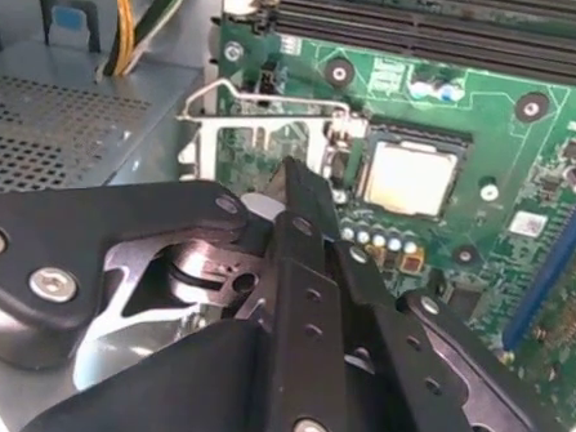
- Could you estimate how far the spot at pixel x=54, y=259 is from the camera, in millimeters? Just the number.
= 75
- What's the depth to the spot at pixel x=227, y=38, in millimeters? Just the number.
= 204
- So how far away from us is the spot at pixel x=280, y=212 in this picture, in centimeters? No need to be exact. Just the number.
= 13
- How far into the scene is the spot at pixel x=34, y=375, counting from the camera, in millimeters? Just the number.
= 70
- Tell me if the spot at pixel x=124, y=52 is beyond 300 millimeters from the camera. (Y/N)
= N
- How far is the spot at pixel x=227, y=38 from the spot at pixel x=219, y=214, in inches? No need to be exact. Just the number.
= 5
